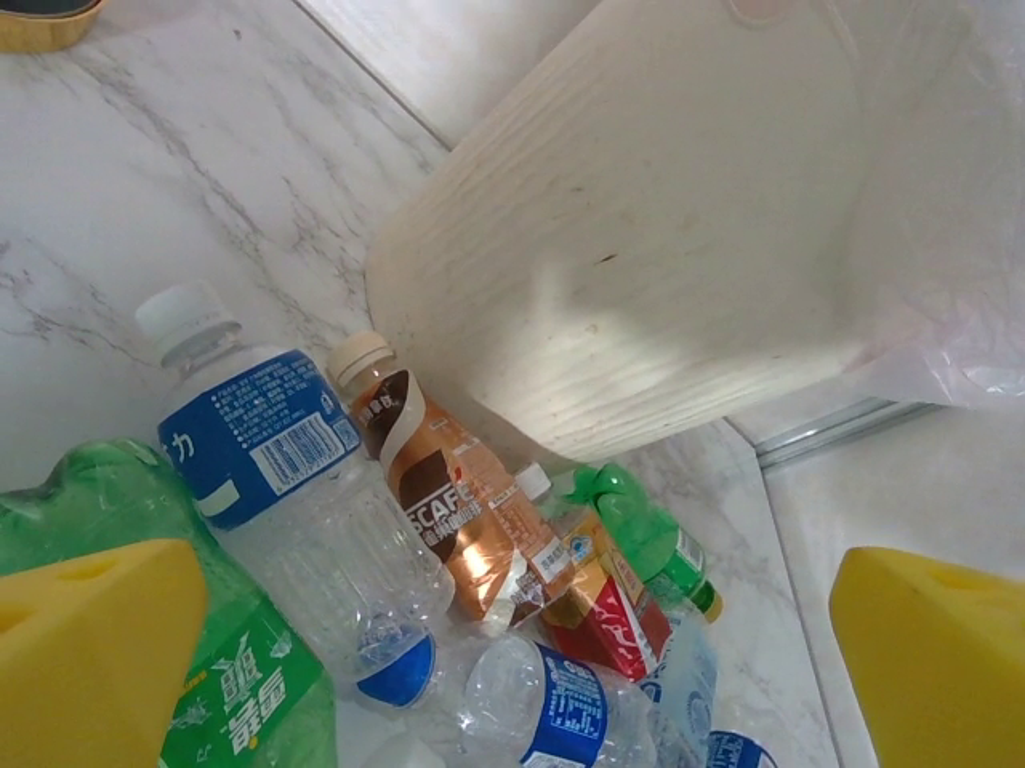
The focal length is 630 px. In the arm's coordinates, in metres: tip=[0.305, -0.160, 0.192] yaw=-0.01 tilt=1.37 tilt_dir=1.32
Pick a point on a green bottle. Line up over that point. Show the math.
Green bottle: pixel (241, 696)
Going straight down, the gripper lands at: (52, 744)
Gap right in the picture ≈ 0.023 m
Gap up in the picture ≈ 0.008 m
Picture right, in the arm's axes = (cos(yaw), sin(yaw)) = (cos(-0.01), sin(-0.01)) = (1.000, -0.010)
Picture up, in the arm's axes = (-sin(yaw), cos(yaw)) = (0.010, 1.000)
Move = gap right * picture right + gap up * picture up = 0.023 * (1.000, -0.010) + 0.008 * (0.010, 1.000) = (0.023, 0.008) m
New position = tip + move = (0.305, -0.160) + (0.023, 0.008) = (0.328, -0.152) m
Distance to move = sqrt(0.023^2 + 0.008^2) = 0.024 m
Lined up to begin with (within 0.02 m)? 0.024 >= 0.02, so no
